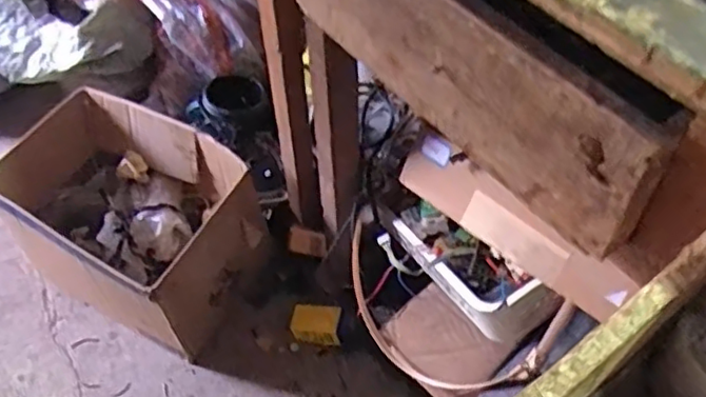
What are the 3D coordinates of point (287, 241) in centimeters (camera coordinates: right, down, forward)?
(-11.4, 7.5, 117.0)

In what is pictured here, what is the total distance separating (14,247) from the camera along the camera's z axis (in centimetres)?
122.6

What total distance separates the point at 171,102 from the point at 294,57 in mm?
541

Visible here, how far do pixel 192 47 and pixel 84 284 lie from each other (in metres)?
0.478

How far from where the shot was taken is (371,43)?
0.613m

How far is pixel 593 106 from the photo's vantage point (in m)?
0.411

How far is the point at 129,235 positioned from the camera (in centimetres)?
105.9

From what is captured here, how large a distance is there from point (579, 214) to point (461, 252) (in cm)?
40.4

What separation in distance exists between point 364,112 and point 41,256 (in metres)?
0.662

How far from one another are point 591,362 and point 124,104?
0.946 meters

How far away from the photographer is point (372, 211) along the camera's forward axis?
3.283 feet

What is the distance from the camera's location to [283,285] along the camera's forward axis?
118.9 centimetres

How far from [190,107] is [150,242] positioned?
1.134 ft

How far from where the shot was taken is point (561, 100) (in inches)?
17.20

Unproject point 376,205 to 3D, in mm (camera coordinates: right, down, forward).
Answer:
(35, 11, 996)

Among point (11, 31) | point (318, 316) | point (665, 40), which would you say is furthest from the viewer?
point (11, 31)

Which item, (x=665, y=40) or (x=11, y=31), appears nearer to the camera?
(x=665, y=40)

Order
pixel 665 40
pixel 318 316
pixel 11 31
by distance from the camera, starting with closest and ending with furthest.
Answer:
pixel 665 40 → pixel 318 316 → pixel 11 31

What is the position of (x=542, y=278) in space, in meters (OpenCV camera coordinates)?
(0.210, 0.089, 0.744)

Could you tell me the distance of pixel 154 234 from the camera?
108.7 centimetres

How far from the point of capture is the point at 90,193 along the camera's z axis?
3.748 ft

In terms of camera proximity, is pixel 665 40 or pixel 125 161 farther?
pixel 125 161
